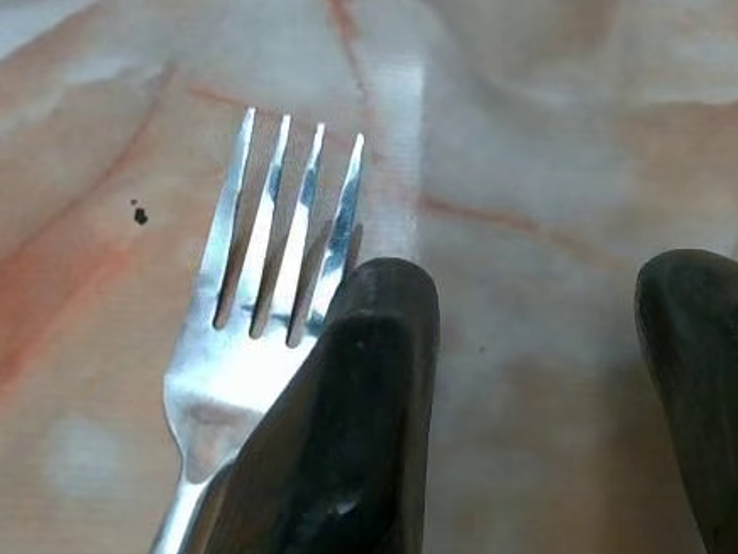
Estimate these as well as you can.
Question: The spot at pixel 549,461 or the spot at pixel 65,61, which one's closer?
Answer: the spot at pixel 549,461

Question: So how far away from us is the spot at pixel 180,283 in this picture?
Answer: 11.9 centimeters, roughly.

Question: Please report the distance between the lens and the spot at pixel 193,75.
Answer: About 13.7 centimeters.

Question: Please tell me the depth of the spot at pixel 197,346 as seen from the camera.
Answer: Depth: 11.4 centimeters.

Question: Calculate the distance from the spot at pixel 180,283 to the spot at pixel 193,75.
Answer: I'd say 4.5 centimeters.

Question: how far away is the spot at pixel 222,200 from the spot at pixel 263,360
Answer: They're about 3.2 centimeters apart.

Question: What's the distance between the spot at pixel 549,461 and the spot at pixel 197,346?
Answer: About 6.0 centimeters, straight-line.

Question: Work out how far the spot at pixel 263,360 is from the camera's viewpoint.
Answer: Its depth is about 11.3 centimeters.

